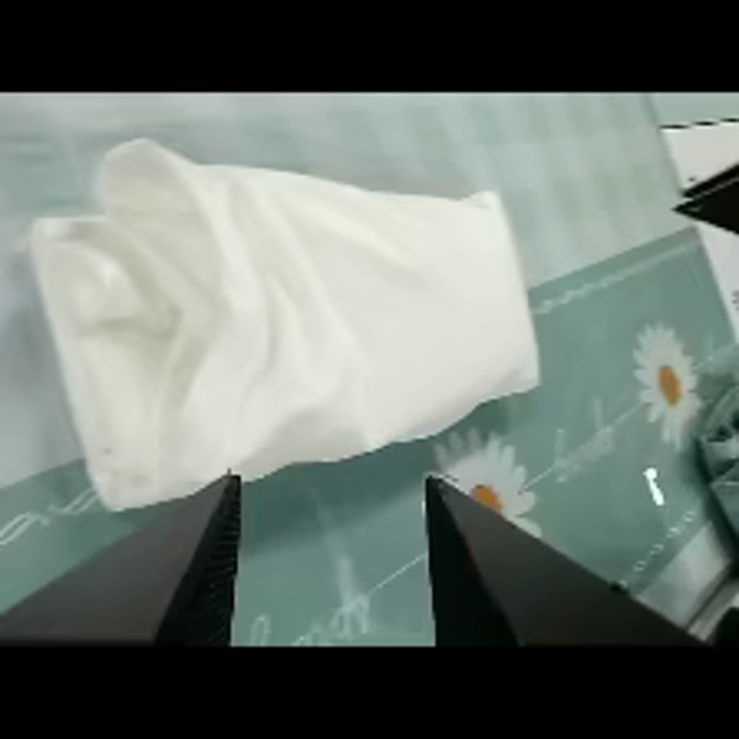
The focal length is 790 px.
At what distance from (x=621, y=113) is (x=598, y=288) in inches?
8.53

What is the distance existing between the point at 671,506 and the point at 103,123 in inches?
22.06

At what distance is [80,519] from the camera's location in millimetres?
357

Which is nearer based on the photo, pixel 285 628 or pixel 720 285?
pixel 285 628

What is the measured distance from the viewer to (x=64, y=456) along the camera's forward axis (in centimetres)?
35.8

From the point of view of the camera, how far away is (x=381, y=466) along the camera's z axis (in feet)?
1.583

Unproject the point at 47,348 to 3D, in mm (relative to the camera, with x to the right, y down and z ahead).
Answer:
(-136, -16, 364)

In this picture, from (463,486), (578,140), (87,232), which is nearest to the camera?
(87,232)

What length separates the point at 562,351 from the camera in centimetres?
63.7

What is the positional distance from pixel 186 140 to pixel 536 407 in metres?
0.320

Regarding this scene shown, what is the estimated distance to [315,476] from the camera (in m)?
0.449

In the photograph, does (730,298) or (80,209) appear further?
(730,298)

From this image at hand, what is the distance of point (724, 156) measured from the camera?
922 millimetres

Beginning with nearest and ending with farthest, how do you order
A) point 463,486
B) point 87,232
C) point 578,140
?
1. point 87,232
2. point 463,486
3. point 578,140

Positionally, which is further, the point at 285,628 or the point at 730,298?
the point at 730,298

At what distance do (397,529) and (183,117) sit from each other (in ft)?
0.883

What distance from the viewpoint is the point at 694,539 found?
2.339 ft

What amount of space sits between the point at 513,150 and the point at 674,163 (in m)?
0.288

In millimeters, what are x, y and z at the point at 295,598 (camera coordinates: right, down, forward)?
(-26, 116, 422)

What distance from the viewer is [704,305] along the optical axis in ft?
2.707

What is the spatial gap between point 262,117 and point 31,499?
266mm

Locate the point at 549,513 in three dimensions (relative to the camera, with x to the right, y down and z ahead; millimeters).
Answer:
(150, 96, 580)

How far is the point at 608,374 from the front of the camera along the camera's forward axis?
26.63 inches
